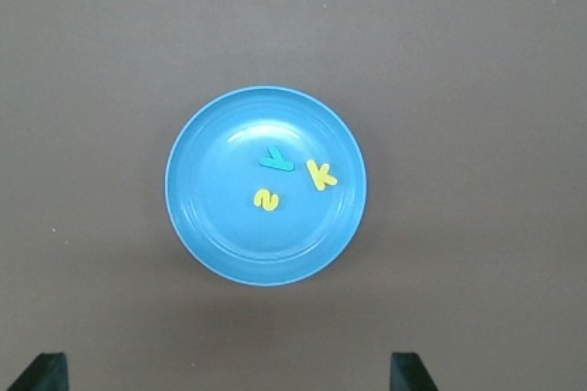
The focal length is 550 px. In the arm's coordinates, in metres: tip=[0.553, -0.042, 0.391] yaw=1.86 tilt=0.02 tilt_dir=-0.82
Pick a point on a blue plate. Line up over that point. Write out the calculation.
Blue plate: at (265, 181)
Going straight down, the gripper lands at: (261, 183)
Gap right in the picture ≈ 0.005 m
Gap up in the picture ≈ 0.002 m
Picture right, in the arm's axes = (cos(yaw), sin(yaw)) = (cos(1.86), sin(1.86)) = (-0.285, 0.958)
Picture up, in the arm's axes = (-sin(yaw), cos(yaw)) = (-0.958, -0.285)
Move = gap right × picture right + gap up × picture up = 0.005 × (-0.285, 0.958) + 0.002 × (-0.958, -0.285) = (-0.003, 0.004) m
Goal = tip + move = (0.553, -0.042) + (-0.003, 0.004) = (0.550, -0.038) m
Length of the move = √((-0.003)² + 0.004²) = 0.005 m
Already lined up (within 0.02 m)? 0.005 < 0.02, so yes
